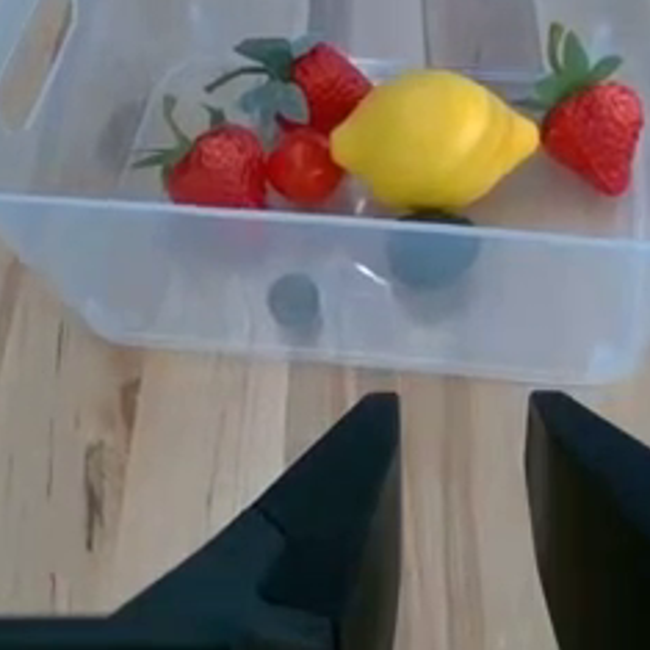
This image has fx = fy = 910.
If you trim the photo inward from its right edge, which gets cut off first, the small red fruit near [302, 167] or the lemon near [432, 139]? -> The lemon.
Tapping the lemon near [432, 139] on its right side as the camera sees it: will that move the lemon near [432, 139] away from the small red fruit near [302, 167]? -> No.
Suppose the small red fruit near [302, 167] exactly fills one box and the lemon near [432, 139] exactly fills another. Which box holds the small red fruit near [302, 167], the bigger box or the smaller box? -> The smaller box.
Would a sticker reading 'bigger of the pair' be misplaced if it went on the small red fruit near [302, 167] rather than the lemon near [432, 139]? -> Yes.
